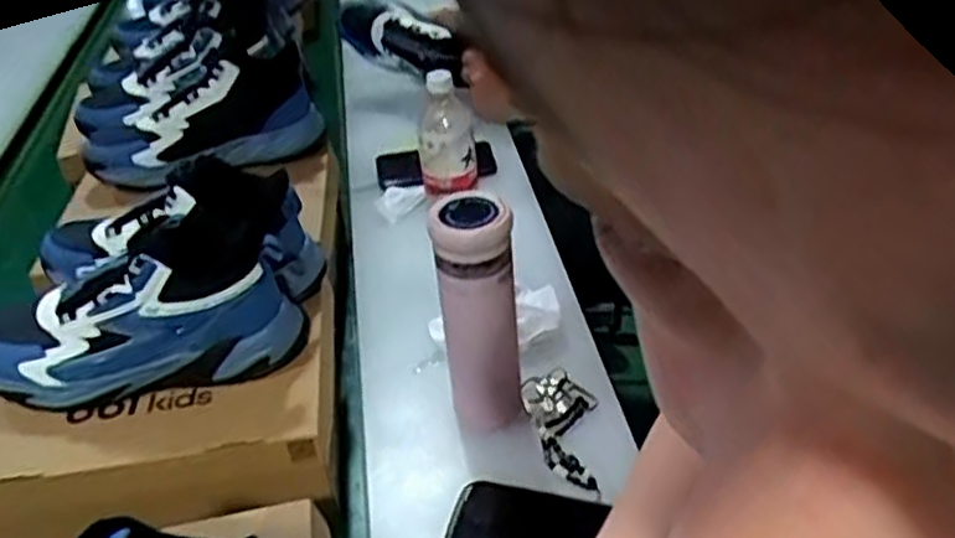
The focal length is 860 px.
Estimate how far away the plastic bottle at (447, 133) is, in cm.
105.7
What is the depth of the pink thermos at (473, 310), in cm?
74.5
